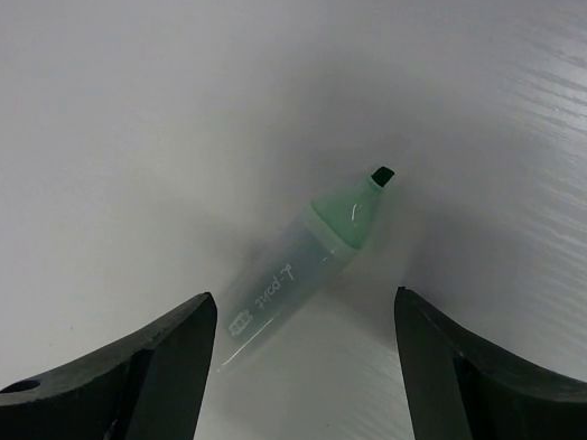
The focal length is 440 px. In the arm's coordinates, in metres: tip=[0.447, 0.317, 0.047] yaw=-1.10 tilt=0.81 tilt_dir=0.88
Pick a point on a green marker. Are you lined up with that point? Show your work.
Green marker: at (301, 264)
Spot straight below the gripper: (314, 294)
Offset right in the picture ≈ -0.004 m
Offset up in the picture ≈ 0.011 m
Picture right, in the arm's axes = (cos(yaw), sin(yaw)) = (cos(-1.10), sin(-1.10)) = (0.454, -0.891)
Picture up, in the arm's axes = (-sin(yaw), cos(yaw)) = (0.891, 0.454)
Move = offset right × picture right + offset up × picture up = -0.004 × (0.454, -0.891) + 0.011 × (0.891, 0.454) = (0.008, 0.009) m
Goal = tip + move = (0.447, 0.317) + (0.008, 0.009) = (0.455, 0.326) m
Distance to move = √(0.008² + 0.009²) = 0.012 m
Lined up (within 0.02 m)? 0.012 < 0.02, so yes
